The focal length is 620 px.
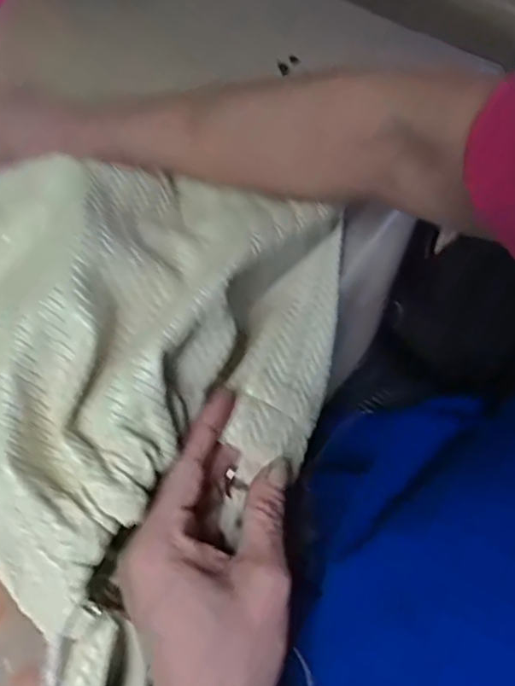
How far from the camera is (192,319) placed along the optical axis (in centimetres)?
29.4

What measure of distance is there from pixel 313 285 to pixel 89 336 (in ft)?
0.524

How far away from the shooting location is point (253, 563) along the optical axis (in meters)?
0.290

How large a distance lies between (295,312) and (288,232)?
0.058 metres

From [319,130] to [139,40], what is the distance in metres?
0.311

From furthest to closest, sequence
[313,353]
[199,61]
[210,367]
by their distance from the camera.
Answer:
1. [199,61]
2. [313,353]
3. [210,367]

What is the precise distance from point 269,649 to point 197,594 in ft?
0.120

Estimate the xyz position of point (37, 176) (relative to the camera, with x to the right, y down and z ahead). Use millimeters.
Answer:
(-125, -95, 341)

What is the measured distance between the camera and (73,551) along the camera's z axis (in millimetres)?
275

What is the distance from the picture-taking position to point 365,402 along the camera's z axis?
49.2 cm

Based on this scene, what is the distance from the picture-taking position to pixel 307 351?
0.376m

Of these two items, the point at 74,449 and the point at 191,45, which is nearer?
the point at 74,449

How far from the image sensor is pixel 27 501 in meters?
0.271

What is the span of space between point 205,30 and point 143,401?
0.415 meters

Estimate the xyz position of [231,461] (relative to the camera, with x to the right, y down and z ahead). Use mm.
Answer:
(-13, 60, 339)

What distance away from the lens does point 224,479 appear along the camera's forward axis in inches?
13.40

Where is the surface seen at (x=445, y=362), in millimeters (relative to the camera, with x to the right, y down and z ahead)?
(180, 16, 604)

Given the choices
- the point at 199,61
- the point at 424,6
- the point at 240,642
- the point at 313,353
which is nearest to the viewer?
the point at 240,642

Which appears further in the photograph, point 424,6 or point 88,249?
point 424,6

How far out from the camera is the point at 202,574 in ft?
0.933

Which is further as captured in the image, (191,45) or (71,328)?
(191,45)

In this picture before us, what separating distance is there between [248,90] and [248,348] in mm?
149

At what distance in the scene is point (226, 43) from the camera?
544mm
